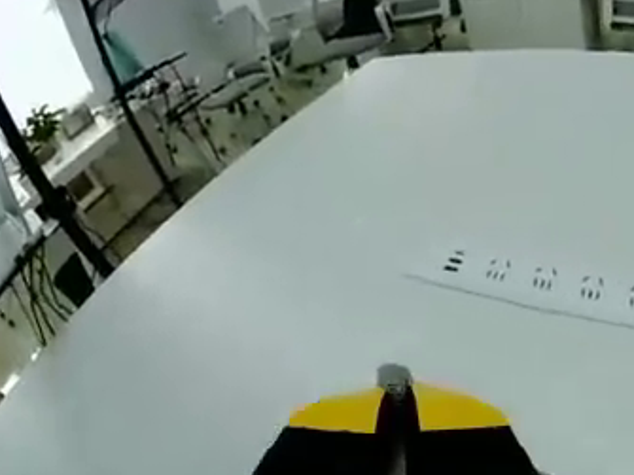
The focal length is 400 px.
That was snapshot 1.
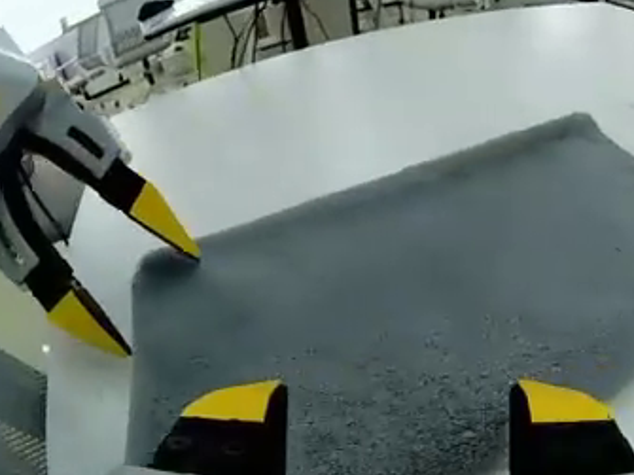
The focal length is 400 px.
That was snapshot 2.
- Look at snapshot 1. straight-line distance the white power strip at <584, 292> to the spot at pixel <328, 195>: 33.5 cm
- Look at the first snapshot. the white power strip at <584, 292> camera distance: 26.6 cm
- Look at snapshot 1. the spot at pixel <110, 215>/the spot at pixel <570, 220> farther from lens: the spot at pixel <110, 215>
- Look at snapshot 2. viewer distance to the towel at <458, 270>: 20.4 cm
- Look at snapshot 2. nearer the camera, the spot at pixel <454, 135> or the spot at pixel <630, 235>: the spot at pixel <630, 235>
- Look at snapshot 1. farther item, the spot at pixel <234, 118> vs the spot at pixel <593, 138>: the spot at pixel <234, 118>
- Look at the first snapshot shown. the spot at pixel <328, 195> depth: 52.0 cm
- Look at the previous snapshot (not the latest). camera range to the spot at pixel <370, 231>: 43.2 cm
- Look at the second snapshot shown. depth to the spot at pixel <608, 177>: 22.5 cm
